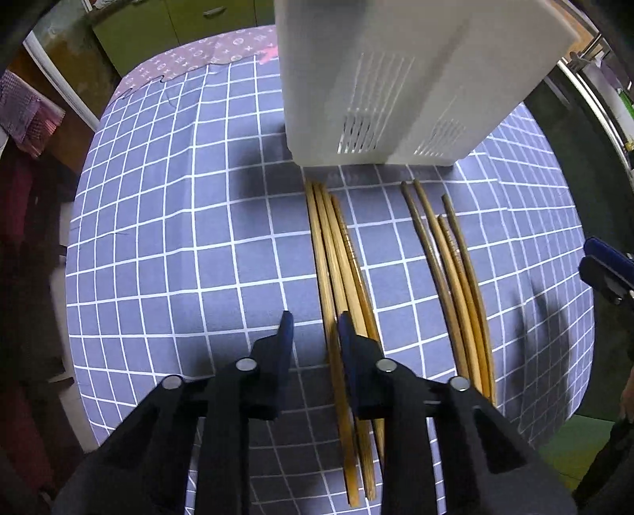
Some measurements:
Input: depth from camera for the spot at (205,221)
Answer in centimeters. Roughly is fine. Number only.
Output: 15
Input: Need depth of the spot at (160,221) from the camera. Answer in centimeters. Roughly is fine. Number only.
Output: 15
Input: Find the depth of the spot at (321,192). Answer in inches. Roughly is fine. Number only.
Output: 6
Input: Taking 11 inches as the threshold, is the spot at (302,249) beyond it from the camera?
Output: Nope
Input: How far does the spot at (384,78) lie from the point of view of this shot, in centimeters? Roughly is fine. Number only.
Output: 8
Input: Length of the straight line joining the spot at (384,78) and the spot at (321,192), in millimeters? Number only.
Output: 88
